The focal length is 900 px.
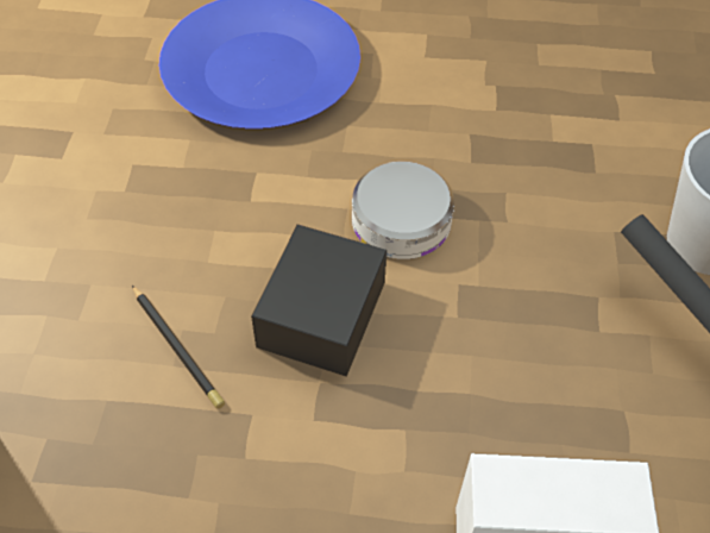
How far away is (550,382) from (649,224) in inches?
5.56

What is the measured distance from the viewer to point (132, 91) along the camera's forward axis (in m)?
0.867

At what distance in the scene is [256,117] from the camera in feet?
2.728

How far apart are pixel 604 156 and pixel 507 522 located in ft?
1.344

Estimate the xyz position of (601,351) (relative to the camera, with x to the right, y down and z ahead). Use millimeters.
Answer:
(191, 66, 704)

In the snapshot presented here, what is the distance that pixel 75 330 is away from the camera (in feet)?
2.323

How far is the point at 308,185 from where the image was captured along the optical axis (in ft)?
2.623

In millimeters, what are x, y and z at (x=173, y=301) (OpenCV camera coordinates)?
(-147, 28, 725)

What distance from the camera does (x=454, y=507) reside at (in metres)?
0.629

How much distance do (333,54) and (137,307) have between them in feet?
1.082

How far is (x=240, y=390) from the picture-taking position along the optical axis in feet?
2.228

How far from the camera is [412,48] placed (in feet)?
2.977

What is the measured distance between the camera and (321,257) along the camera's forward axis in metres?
0.695

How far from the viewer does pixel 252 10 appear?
3.011ft

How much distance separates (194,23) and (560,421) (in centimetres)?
52.9

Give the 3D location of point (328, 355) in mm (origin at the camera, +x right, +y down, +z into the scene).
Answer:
(-20, 66, 669)
